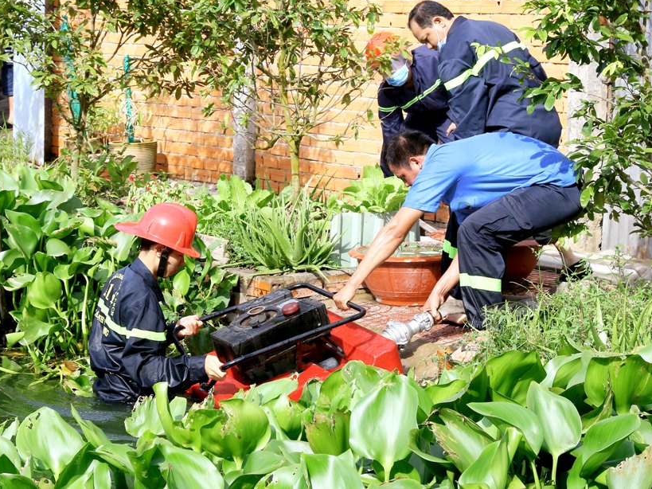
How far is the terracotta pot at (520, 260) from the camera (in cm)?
616.4
